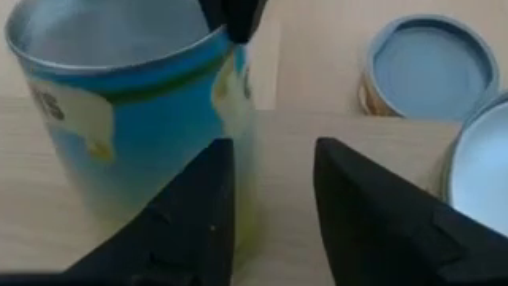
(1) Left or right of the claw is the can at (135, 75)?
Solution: Left
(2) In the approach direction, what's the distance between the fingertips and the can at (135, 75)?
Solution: 2.0 cm
